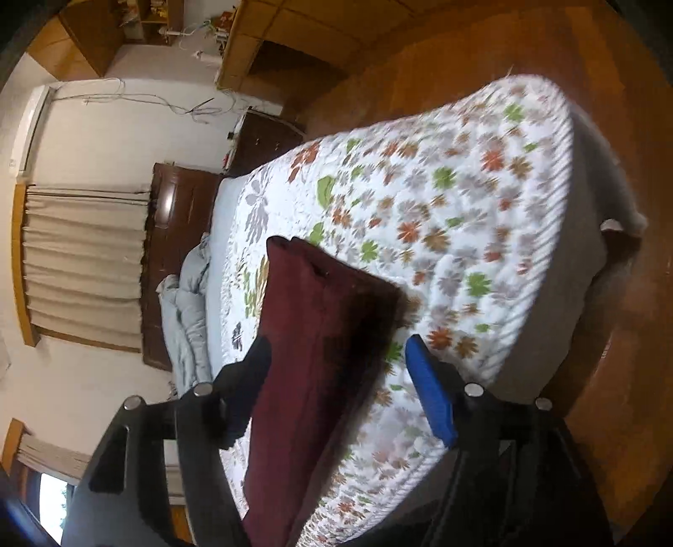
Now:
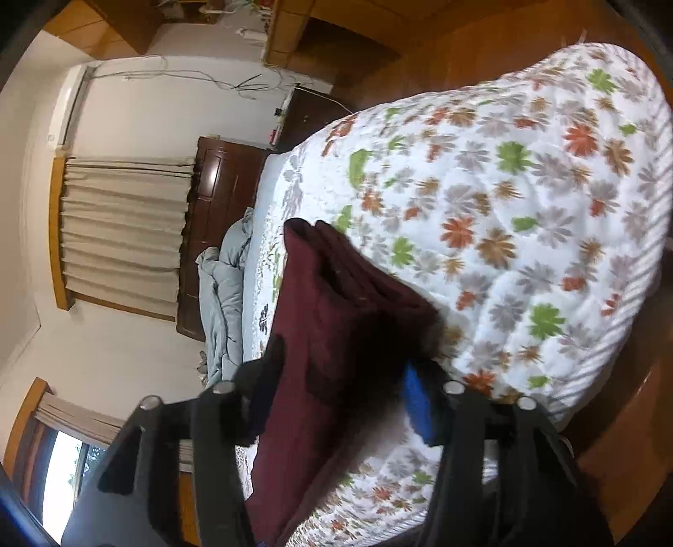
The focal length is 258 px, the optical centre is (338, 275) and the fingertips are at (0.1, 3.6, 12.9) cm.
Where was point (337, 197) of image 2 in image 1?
[309, 216]
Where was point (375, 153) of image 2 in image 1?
[341, 179]
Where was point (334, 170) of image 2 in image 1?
[303, 194]
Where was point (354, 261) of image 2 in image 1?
[332, 263]
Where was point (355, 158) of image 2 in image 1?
[323, 183]
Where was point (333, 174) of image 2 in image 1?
[302, 197]
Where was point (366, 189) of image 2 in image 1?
[335, 208]
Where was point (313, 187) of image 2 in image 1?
[282, 209]
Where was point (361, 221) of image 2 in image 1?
[334, 234]
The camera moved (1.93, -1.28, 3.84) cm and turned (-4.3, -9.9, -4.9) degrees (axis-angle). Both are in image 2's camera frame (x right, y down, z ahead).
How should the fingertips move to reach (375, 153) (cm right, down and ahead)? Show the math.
Match in image 1: (341, 179)
Lens distortion: too large to triangulate
Depth by eye ≈ 15.0 cm
Right of the camera ≈ 2.4 cm
Down from the camera ≈ -7.8 cm
Offset = (right, down, depth) − fingertips = (2.4, -7.8, 15.0) − (0.1, 3.6, 12.9) = (2.3, -11.4, 2.1) cm
Would the fingertips close on that exact spot? no
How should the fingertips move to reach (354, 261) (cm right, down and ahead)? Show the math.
Match in image 1: (332, 263)
Lens distortion: small
With the camera's turn undone = (332, 263) rotated by (4.3, 9.9, 4.9) degrees = (379, 245)
Disparity in x = 379 − 354 = 25 px
Pixels from centre = 379 − 338 = 41 px
Depth = (focal length × move right − pixels from centre × move ahead) / disparity = (258 × 1.93 − 41 × 3.84) / 25 = (497.94 − 157.44) / 25 = 340.5 / 25 = 13.6 cm
Right of the camera = (x − centre x) × depth / focal length = (354 − 338) × 13.6 / 258 = 0.8 cm
Down from the camera = (y − centre y) × depth / focal length = (261 − 275) × 13.6 / 258 = -0.7 cm
Offset = (right, down, depth) − fingertips = (0.8, -0.7, 13.6) − (0.1, 3.6, 12.9) = (0.7, -4.3, 0.7) cm
Would the fingertips close on that exact spot? no
